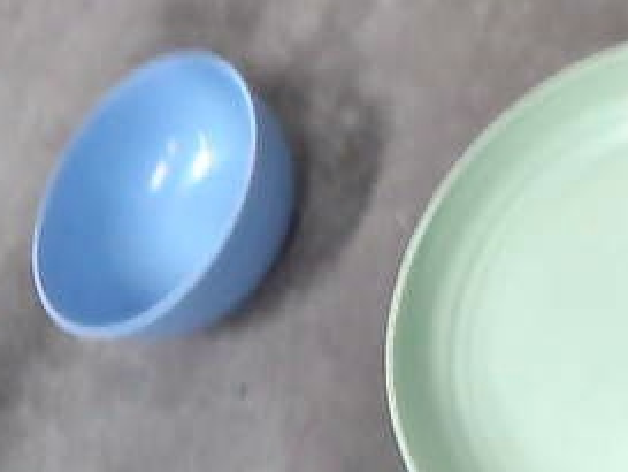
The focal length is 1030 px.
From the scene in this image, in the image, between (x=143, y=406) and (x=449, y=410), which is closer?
(x=449, y=410)

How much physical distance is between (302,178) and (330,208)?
0.091ft

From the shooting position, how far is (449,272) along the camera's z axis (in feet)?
1.274

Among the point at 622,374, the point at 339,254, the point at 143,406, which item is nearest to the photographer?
the point at 622,374

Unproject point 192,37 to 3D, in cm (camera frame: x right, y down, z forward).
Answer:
(-6.5, -10.8, 59.6)

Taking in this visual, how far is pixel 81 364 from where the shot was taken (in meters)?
0.545

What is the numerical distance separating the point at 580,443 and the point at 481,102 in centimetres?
16.1

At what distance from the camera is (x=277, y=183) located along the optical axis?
1.470 feet

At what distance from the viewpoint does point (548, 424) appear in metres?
0.348

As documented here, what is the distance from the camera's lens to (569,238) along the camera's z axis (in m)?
0.372

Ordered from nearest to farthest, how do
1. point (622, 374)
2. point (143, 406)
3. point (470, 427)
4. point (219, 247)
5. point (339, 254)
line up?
point (622, 374) → point (470, 427) → point (219, 247) → point (339, 254) → point (143, 406)

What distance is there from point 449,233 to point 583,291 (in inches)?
2.24

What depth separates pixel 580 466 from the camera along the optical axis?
335 millimetres

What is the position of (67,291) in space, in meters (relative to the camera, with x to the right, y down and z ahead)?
(-0.111, 0.026, 0.496)

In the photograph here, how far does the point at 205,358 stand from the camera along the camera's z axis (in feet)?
1.598

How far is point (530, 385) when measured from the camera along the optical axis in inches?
14.14

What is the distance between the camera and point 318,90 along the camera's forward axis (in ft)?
1.675

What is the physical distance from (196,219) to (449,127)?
14.5cm

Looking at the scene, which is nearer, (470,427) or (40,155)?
(470,427)

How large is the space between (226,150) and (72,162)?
0.075m

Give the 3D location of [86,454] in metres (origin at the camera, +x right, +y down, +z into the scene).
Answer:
(-0.108, 0.105, 0.513)

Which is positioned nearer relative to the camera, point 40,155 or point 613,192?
point 613,192

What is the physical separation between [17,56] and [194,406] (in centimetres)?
32.8
